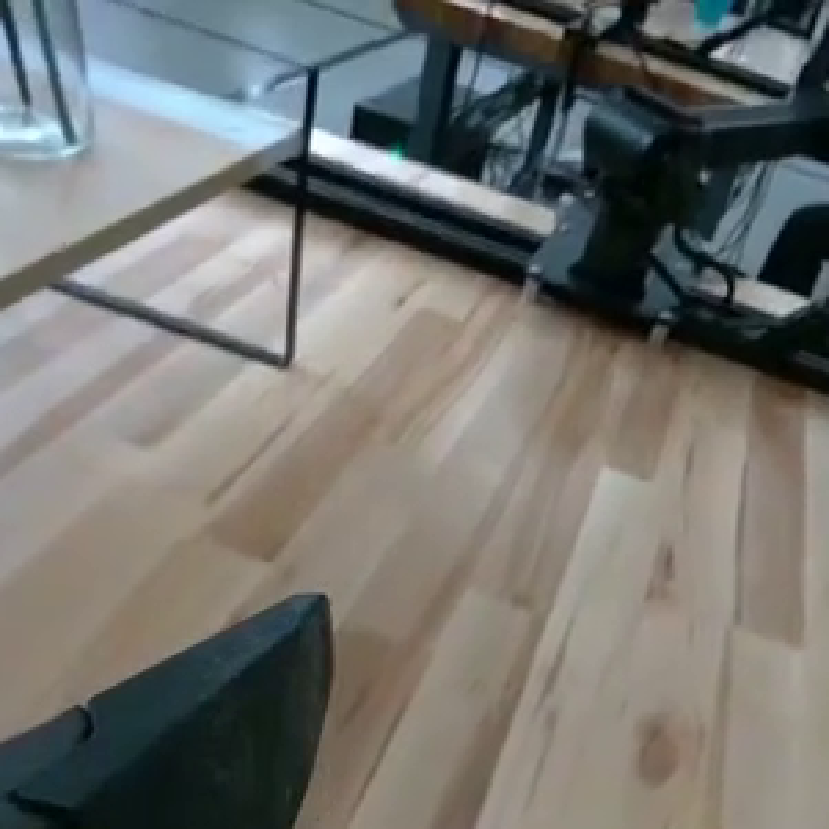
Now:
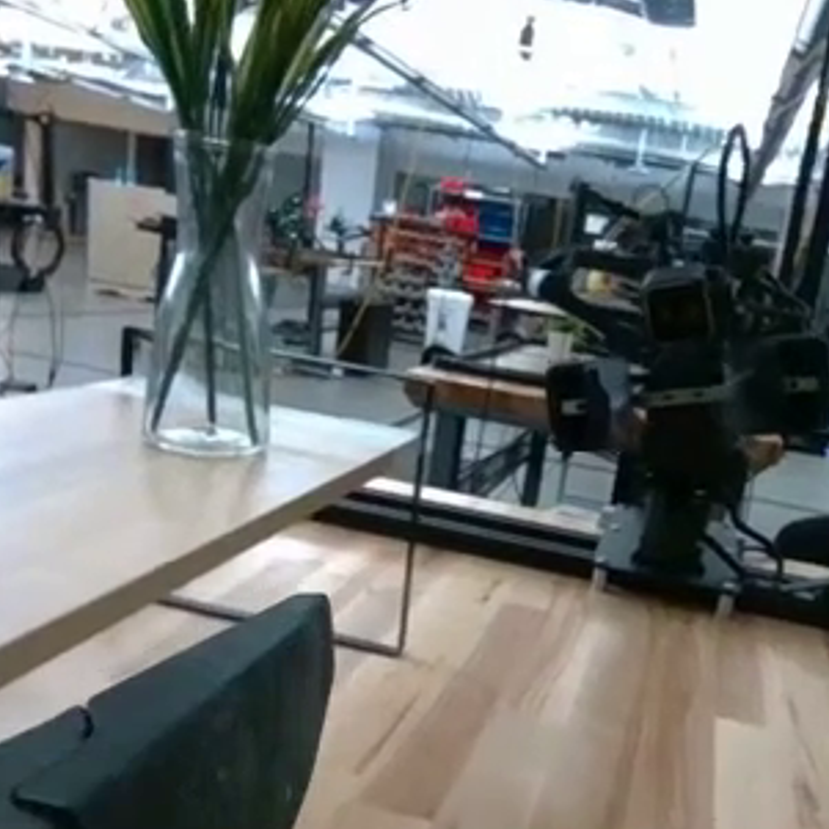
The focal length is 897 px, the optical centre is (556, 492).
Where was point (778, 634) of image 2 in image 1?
[707, 372]
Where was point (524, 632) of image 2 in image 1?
[431, 347]
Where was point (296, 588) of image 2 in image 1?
[193, 272]
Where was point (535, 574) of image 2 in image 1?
[467, 274]
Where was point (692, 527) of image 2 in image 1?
[639, 245]
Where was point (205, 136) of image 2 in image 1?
out of view
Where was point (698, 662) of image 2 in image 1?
[607, 399]
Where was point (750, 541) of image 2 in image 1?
[704, 263]
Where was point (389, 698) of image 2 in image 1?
[262, 418]
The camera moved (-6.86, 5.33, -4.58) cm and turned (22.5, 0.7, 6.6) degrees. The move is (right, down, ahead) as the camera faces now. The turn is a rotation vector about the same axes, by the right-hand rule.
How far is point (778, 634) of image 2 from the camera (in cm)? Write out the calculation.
In image 1: (707, 372)
Lens distortion: small
Without the rotation = (707, 372) rotated by (-22.5, -0.7, -6.6) degrees = (705, 713)
Disparity in y = 713 - 634 = 79 px
Pixels from centre = 713 - 492 = 221 px
Depth = (focal length × move down - pixels from centre × move ahead) / disparity = (897 × 5.33 - 221 × (-4.58)) / 79 = (4781.01 - (-1012.18)) / 79 = 5793.19 / 79 = 73.3 cm
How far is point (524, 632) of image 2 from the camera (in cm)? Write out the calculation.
In image 1: (431, 347)
Lens distortion: small
Without the rotation = (431, 347) rotated by (-22.5, -0.7, -6.6) degrees = (422, 720)
Disparity in x = 422 - 524 = -102 px
Pixels from centre = 422 - 556 = -134 px
Depth = (focal length × move right - pixels from centre × move ahead) / disparity = (897 × (-6.86) - (-134) × (-4.58)) / (-102) = (-6153.42 - 613.72) / (-102) = -6767.14 / (-102) = 66.3 cm
